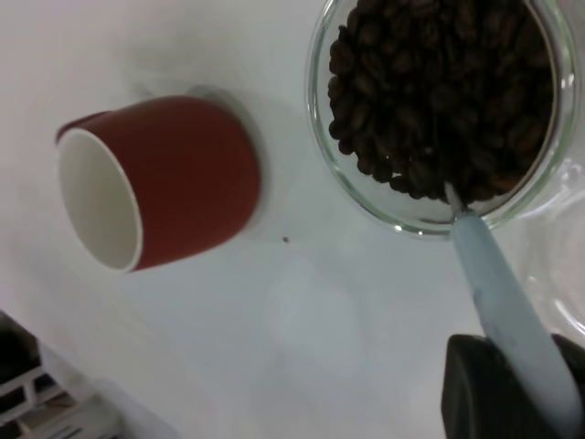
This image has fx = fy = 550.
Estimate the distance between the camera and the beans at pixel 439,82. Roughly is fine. Approx. 170 millimeters
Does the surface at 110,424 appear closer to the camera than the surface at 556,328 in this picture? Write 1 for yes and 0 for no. 0
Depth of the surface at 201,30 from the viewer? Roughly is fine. Approx. 330 millimeters
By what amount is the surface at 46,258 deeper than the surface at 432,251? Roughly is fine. Approx. 312 millimeters
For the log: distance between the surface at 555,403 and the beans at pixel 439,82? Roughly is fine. Approx. 100 millimeters
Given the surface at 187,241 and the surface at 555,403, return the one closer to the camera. The surface at 555,403
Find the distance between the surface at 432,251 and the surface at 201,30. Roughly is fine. Approx. 185 millimeters
